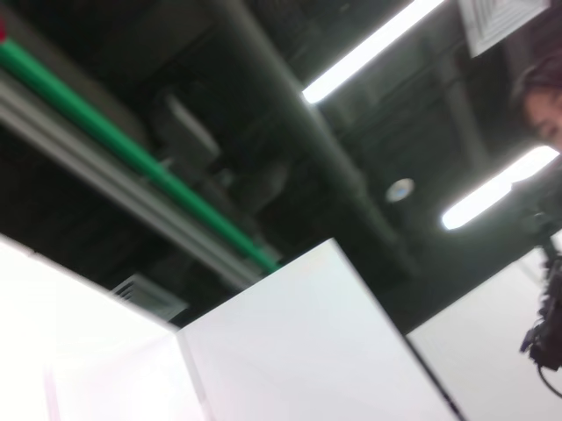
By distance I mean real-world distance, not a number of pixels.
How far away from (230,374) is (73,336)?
12.85 inches

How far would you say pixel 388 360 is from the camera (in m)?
0.90

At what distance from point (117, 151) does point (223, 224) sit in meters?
0.58

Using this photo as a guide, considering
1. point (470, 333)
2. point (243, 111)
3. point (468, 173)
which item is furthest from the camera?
point (468, 173)

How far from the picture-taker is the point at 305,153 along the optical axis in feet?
7.88

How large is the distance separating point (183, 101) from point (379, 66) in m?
0.83

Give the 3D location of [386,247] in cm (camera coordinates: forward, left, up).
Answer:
(308.2, -64.3, -20.2)

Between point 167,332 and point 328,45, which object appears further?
point 328,45

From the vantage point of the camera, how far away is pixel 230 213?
7.279 feet

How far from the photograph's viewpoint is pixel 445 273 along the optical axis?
316.8 centimetres

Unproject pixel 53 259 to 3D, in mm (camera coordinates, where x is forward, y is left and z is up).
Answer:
(2193, 902, -189)

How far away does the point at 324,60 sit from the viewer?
2.13m

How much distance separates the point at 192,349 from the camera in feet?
3.37

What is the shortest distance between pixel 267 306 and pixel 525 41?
217.4 centimetres

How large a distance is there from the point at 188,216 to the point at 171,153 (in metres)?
0.25

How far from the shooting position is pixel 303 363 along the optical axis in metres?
0.94

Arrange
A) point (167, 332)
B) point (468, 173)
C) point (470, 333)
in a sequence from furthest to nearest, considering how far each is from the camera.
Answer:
1. point (468, 173)
2. point (470, 333)
3. point (167, 332)

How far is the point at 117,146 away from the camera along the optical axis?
5.426 feet

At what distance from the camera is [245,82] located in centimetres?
201.4

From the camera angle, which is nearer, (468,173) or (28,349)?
(28,349)

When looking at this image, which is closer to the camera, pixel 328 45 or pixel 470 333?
pixel 470 333

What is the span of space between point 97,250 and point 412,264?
1.89 meters

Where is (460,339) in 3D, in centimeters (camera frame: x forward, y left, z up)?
(139.1, -47.8, -32.9)
